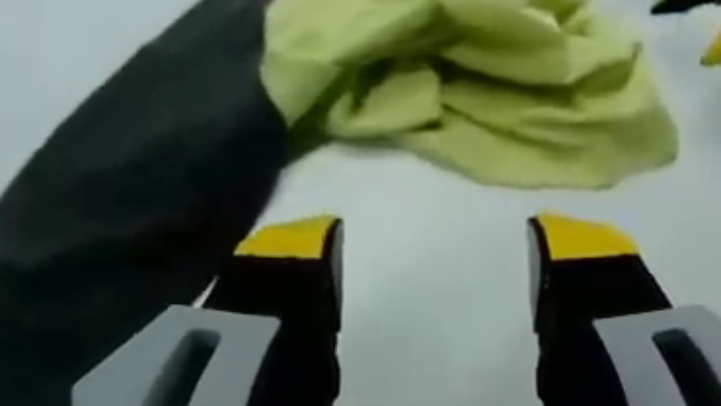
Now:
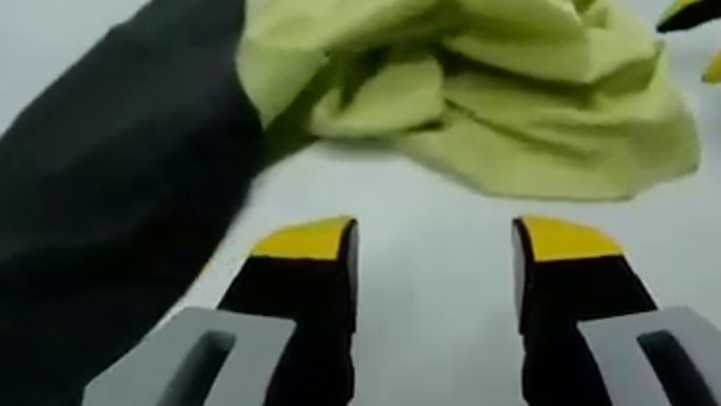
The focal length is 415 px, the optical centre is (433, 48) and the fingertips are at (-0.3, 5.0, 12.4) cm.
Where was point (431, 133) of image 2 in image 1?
[431, 132]
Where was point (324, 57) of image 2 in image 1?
[336, 68]
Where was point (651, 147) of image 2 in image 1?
[629, 140]
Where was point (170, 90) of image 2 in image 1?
[201, 100]
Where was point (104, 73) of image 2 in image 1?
[137, 86]
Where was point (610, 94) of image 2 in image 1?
[590, 94]
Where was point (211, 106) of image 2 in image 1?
[234, 118]
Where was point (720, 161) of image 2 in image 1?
[699, 149]
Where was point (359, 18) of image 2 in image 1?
[365, 35]
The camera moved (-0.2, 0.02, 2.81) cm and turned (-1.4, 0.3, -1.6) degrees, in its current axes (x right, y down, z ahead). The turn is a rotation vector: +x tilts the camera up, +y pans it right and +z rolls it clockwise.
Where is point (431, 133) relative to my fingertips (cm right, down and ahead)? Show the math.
Same point in image 1: (431, 132)
Lens distortion: too large to triangulate
Depth by eye: about 17.9 cm
Right of the camera = (x - centre x) * depth / focal length = (431 - 433) * 17.9 / 415 = -0.1 cm
Down from the camera = (y - centre y) * depth / focal length = (133 - 48) * 17.9 / 415 = 3.7 cm
Offset = (right, down, depth) - fingertips = (-0.1, 3.7, 17.9) - (-0.3, 5.0, 12.4) = (0.2, -1.3, 5.5) cm
Between the fingers? no
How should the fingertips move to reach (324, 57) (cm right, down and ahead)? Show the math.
Same point in image 1: (336, 68)
Lens distortion: small
Corrected for the turn = (336, 68) rotated by (1.4, -0.3, 1.6) degrees = (333, 55)
Disparity in x = 333 - 324 = 9 px, too small to triangulate
Depth by eye: about 16.3 cm
Right of the camera = (x - centre x) * depth / focal length = (324 - 433) * 16.3 / 415 = -4.3 cm
Down from the camera = (y - centre y) * depth / focal length = (57 - 48) * 16.3 / 415 = 0.4 cm
Offset = (right, down, depth) - fingertips = (-4.3, 0.4, 16.3) - (-0.3, 5.0, 12.4) = (-4.0, -4.6, 3.9) cm
Between the fingers? no
